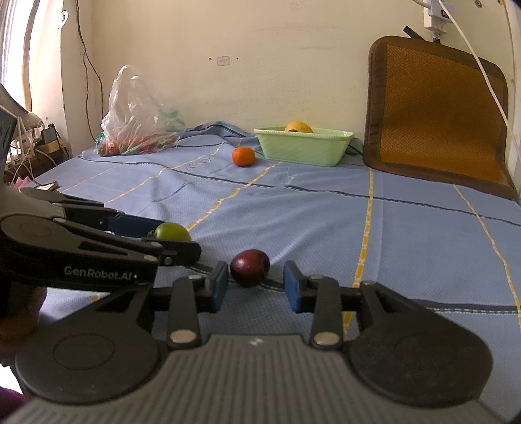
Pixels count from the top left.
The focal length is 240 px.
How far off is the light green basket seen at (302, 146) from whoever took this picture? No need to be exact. About 0.38 m.
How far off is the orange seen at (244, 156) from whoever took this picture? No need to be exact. About 0.37 m.
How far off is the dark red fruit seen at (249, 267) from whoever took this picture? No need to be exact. About 0.14 m.
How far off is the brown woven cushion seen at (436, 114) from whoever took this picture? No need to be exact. About 0.37 m.
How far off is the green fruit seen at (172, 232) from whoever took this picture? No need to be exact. About 0.18 m.
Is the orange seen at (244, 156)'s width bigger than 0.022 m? Yep.
